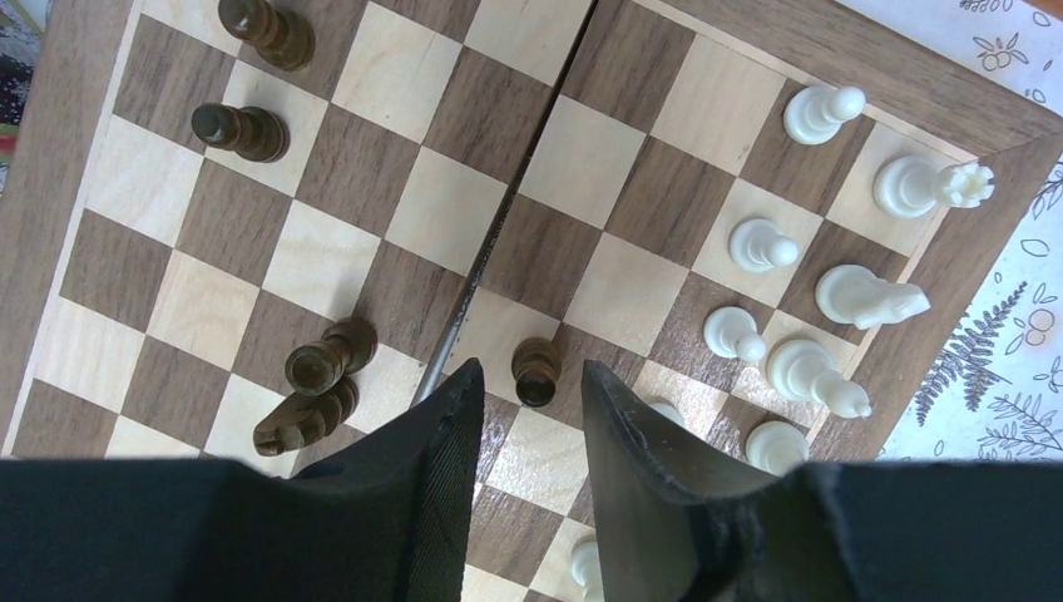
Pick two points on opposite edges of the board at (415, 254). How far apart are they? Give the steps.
Real span ≈ 26.6 cm
Edge pixels: (92, 153), (903, 408)
Apparent span = √((903 - 92)² + (408 - 153)²) = 850 px
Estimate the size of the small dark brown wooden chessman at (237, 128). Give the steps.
Real span ≈ 2.6 cm
Edge pixels: (193, 113), (288, 145)
Apparent span = √((288 - 193)² + (145 - 113)²) = 100 px
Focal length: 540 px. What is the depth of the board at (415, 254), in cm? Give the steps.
Depth = focal length · real span / apparent span = 540 · 26.6 / 850 = 16.9 cm
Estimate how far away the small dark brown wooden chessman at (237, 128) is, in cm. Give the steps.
Depth = focal length · real span / apparent span = 540 · 2.6 / 100 = 14.0 cm
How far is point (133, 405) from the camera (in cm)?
17.8
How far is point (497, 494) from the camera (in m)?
0.181
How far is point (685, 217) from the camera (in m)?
0.162
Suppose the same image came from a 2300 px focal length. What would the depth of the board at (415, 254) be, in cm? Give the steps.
Depth = focal length · real span / apparent span = 2300 · 26.6 / 850 = 72.0 cm
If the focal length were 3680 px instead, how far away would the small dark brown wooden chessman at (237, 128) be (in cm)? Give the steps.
Depth = focal length · real span / apparent span = 3680 · 2.6 / 100 = 95.7 cm
